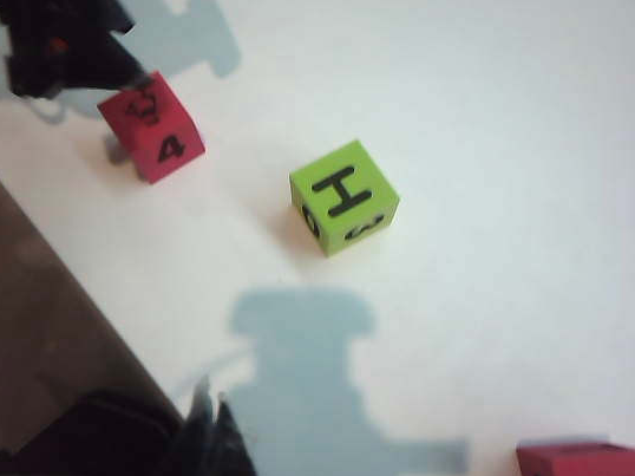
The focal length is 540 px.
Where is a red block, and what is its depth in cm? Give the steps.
Location: (148, 118)
Endpoints: (124, 146), (183, 107)
Size in pixels = √((183 − 124)² + (146 − 107)²) = 71 px
True size ≈ 4.8 cm
Depth = focal length × true size ÷ size in pixels = 540 × 4.8 ÷ 71 = 36.5 cm
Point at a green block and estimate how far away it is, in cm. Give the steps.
Location: (345, 200)
Endpoints: (323, 157), (365, 237)
Size in pixels = √((365 − 323)² + (237 − 157)²) = 90 px
True size ≈ 6.1 cm
Depth = focal length × true size ÷ size in pixels = 540 × 6.1 ÷ 90 = 36.6 cm
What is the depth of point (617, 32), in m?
0.416
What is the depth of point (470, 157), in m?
0.389
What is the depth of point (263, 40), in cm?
44.5
